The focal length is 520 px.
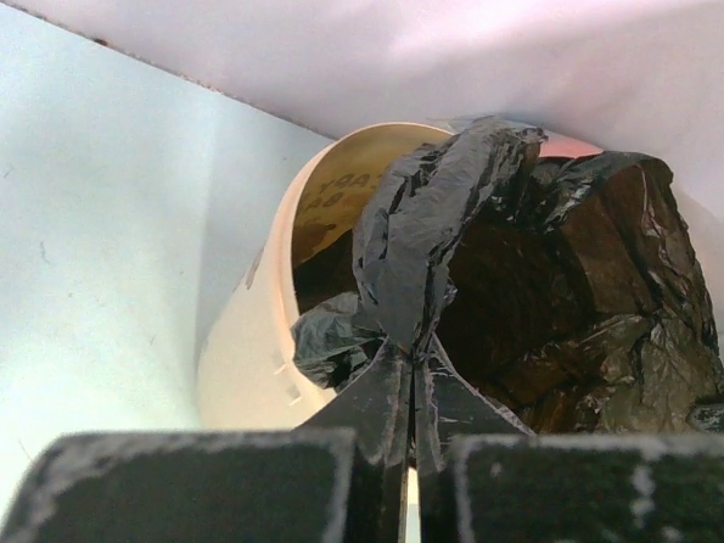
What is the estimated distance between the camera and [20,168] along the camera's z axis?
18.10 inches

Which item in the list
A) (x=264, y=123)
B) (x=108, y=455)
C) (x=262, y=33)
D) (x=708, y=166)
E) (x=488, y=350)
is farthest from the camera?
(x=708, y=166)

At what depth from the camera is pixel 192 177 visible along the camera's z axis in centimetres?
53.2

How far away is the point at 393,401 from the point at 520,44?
538 millimetres

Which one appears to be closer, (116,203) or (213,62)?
(116,203)

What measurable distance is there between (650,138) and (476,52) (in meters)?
0.277

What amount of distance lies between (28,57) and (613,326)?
54.6 centimetres

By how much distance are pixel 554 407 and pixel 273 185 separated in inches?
14.77

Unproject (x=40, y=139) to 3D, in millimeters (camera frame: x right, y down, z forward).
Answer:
(-271, -112, 478)

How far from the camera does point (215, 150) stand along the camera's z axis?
1.831ft

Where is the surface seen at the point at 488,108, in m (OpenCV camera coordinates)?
(0.153, -0.195, 0.616)

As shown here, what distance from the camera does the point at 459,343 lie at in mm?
396

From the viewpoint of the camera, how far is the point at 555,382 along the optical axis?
33.7 centimetres

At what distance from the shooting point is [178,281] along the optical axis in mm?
481

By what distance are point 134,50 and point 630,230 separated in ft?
1.691

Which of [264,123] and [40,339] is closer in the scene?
[40,339]

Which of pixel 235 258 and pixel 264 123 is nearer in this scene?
pixel 235 258

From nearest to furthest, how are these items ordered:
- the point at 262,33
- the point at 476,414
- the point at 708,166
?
1. the point at 476,414
2. the point at 262,33
3. the point at 708,166

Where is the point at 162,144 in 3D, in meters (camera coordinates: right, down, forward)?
(-0.191, -0.123, 0.532)

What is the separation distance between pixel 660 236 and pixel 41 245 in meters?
0.467

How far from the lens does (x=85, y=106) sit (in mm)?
510

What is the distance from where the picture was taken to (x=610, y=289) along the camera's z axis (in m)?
0.339

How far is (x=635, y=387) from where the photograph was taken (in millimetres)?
311
